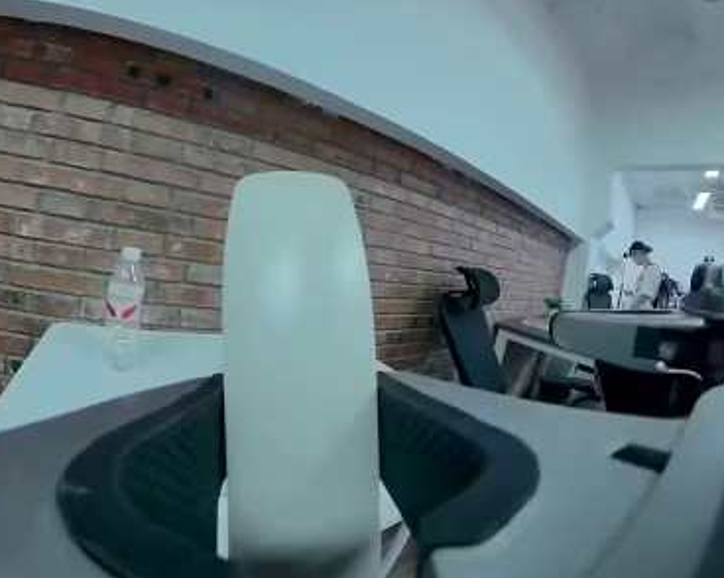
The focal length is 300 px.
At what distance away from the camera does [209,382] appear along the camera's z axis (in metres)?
0.080

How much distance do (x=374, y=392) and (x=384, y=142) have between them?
1024mm

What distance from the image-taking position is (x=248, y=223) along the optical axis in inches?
3.61

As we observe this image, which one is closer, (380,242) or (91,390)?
(91,390)

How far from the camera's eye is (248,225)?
92mm

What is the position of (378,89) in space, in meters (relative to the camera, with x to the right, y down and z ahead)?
(0.069, -0.559, 0.734)

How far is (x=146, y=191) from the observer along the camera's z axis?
544 mm

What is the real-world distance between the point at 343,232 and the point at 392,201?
3.250 feet

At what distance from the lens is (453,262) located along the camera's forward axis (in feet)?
4.433

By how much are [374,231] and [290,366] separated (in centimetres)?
96.2

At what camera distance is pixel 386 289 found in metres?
1.113

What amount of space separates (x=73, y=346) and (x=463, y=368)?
1.110 metres

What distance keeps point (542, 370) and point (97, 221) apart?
10.287ft

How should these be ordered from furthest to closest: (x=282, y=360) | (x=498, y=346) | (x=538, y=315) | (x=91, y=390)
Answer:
(x=538, y=315) → (x=498, y=346) → (x=91, y=390) → (x=282, y=360)

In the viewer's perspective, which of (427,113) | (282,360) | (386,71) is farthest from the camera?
(427,113)

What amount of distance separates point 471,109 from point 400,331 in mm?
918

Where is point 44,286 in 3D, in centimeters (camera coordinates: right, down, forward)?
(-70.2, 2.9, 44.0)

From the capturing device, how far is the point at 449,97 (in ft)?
3.077

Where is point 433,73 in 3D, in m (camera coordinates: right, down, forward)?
(0.280, -0.720, 0.867)

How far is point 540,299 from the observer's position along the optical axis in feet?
7.366

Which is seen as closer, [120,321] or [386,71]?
[120,321]

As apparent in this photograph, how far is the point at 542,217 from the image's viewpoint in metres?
1.822

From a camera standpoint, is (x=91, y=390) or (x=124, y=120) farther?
(x=124, y=120)
